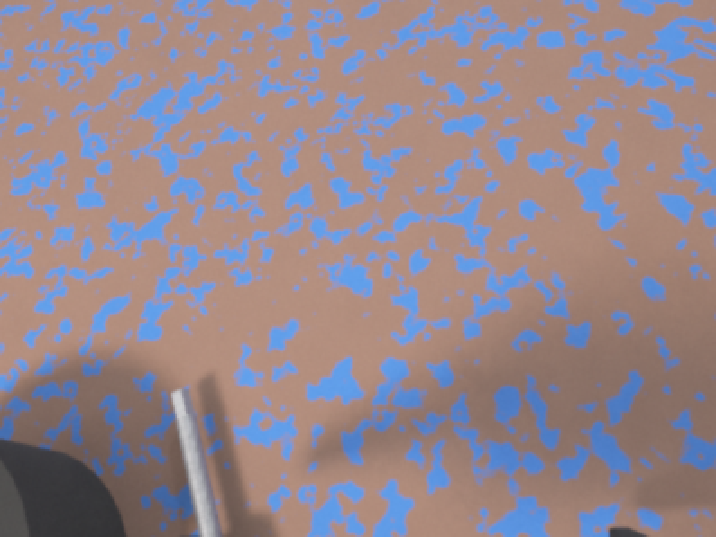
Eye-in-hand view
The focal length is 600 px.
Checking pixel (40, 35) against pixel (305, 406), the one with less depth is pixel (305, 406).
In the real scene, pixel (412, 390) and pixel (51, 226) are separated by 182 millimetres, point to point.
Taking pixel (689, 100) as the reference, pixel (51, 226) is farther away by 44 millimetres.
